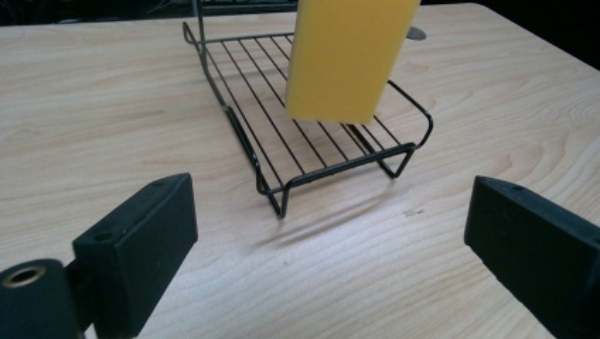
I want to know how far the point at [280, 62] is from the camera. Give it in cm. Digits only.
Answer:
35.4
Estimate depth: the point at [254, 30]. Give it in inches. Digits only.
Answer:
15.6
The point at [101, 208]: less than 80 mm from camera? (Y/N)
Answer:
N.
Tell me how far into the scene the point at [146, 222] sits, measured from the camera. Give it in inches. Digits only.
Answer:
2.7
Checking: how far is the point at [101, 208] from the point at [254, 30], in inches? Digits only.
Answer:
11.4
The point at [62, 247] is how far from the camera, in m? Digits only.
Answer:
0.185
